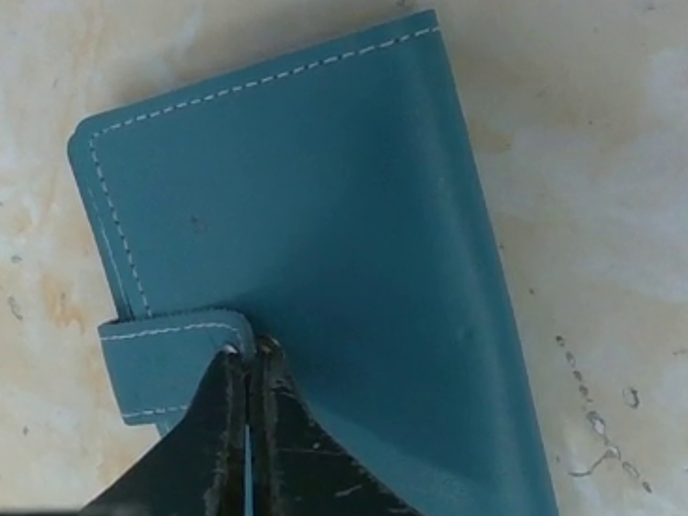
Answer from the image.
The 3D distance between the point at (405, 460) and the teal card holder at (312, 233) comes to 1.8 inches.
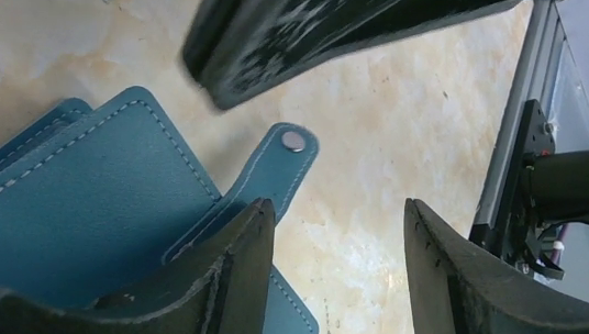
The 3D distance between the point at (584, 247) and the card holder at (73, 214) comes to 23.7 inches.
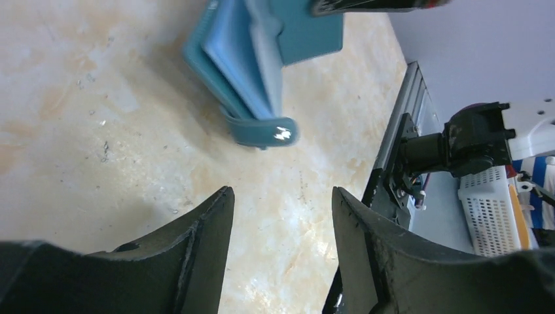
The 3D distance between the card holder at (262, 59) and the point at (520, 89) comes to 27.3 inches.
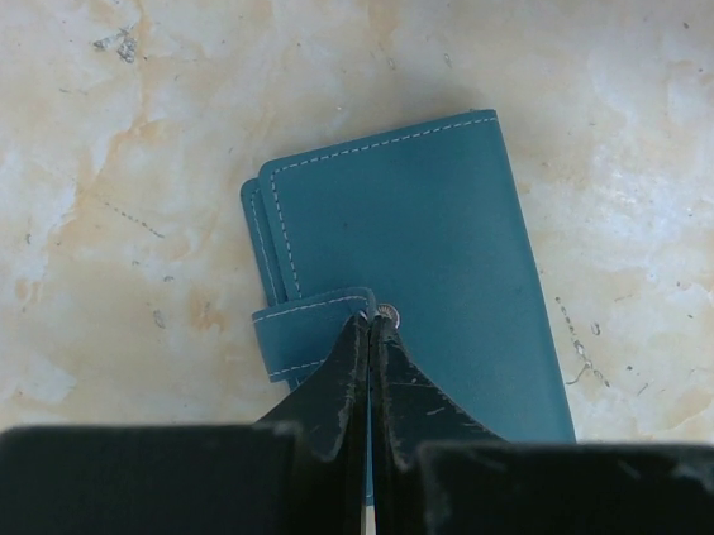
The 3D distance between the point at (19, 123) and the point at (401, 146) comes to 4.8 inches.
